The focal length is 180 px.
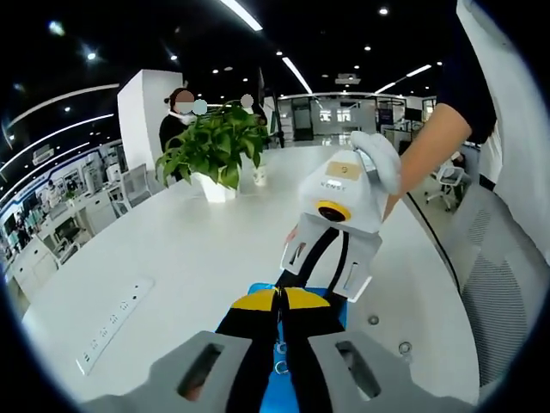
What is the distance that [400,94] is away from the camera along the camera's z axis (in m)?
4.20

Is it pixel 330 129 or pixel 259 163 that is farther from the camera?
pixel 330 129

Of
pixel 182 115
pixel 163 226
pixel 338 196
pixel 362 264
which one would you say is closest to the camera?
pixel 338 196

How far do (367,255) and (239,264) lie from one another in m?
0.25

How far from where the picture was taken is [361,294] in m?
0.23

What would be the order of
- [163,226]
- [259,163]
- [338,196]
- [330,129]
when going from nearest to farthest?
[338,196] → [163,226] → [259,163] → [330,129]

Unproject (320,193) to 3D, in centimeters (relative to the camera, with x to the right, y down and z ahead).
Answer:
(3.0, -1.0, 12.5)

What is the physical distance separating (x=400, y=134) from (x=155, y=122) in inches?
233.76

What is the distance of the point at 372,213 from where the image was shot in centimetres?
12.3

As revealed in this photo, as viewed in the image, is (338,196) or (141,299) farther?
(141,299)

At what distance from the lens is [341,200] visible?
0.388 ft

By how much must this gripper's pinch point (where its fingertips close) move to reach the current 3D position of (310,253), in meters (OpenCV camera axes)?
(0.028, -0.013, 0.060)

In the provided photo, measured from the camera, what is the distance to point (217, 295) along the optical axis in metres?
0.27

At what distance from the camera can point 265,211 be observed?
52.5cm

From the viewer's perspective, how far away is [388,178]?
0.363 feet

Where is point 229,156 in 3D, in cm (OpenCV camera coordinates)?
(-14.8, -15.5, 52.2)

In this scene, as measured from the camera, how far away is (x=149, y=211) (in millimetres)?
663

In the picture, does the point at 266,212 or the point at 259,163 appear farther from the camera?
the point at 259,163

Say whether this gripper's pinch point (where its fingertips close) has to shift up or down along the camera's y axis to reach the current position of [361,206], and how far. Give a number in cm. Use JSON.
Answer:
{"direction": "up", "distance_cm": 5.9}

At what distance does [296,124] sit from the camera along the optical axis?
542.8cm

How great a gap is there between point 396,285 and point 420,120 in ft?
17.87

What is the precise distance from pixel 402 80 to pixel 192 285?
650.7 cm

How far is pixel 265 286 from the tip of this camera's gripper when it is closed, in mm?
111

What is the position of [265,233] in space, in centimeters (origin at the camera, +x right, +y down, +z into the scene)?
(-3.2, 6.2, 42.2)

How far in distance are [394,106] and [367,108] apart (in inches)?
41.55

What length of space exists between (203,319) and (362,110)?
251.64 inches

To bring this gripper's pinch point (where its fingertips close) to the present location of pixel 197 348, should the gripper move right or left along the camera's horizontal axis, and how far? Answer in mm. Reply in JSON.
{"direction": "left", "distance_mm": 32}
